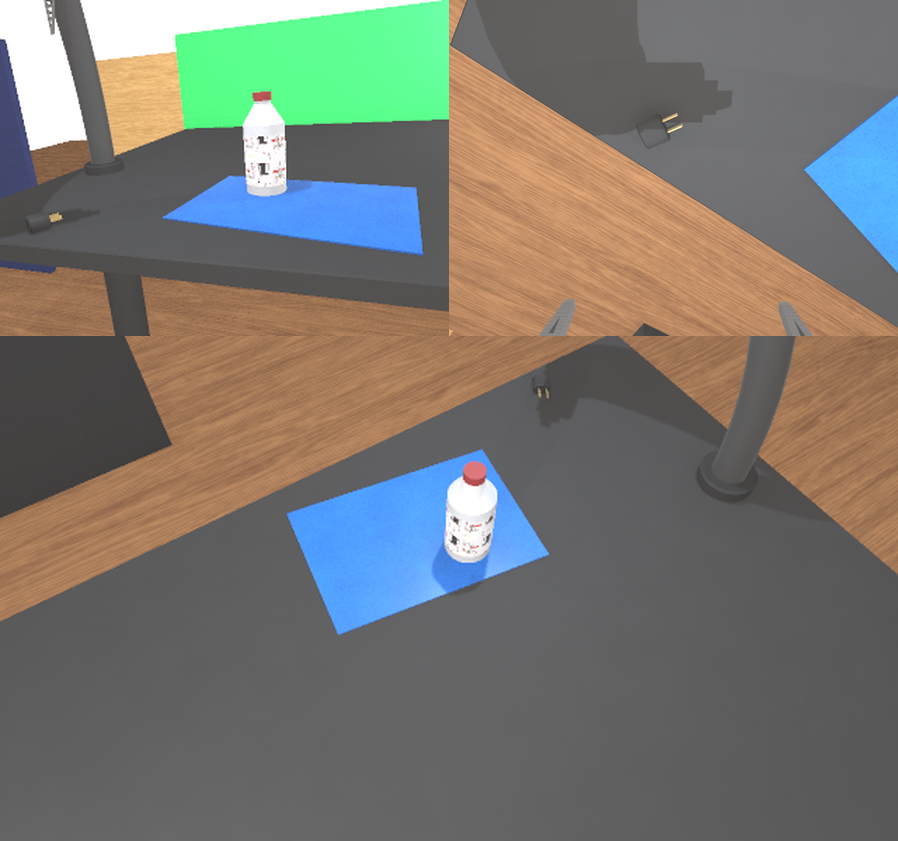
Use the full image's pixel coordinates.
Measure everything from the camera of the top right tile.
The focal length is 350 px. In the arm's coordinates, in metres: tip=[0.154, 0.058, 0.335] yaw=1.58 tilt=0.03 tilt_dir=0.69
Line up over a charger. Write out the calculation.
Charger: at (654, 130)
Where the gripper would land: (672, 124)
Offset right in the picture ≈ -0.018 m
Offset up in the picture ≈ 0.000 m
Picture right, in the arm's axes = (cos(yaw), sin(yaw)) = (cos(1.58), sin(1.58)) = (-0.009, 1.000)
Picture up, in the arm's axes = (-sin(yaw), cos(yaw)) = (-1.000, -0.009)
Move = offset right * picture right + offset up * picture up = -0.018 * (-0.009, 1.000) + 0.000 * (-1.000, -0.009) = (0.000, -0.018) m
Target = tip + move = (0.154, 0.058) + (0.000, -0.018) = (0.154, 0.040) m
Length of the move = sqrt(0.000^2 + (-0.018)^2) = 0.018 m
Lined up to begin with (within 0.02 m)? 0.018 < 0.02, so yes
